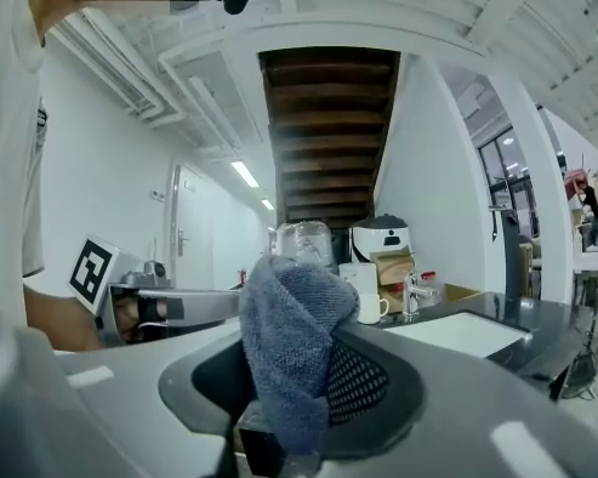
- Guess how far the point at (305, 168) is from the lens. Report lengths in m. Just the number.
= 2.07
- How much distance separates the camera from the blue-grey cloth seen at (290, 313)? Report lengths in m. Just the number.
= 0.08
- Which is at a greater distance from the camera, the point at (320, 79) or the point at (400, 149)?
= point at (400, 149)
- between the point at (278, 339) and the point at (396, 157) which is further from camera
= point at (396, 157)
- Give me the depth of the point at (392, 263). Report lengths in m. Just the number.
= 1.31
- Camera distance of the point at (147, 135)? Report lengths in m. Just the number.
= 1.44
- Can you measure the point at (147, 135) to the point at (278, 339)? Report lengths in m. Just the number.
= 2.39
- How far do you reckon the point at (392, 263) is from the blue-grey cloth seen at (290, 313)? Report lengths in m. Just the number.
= 1.43
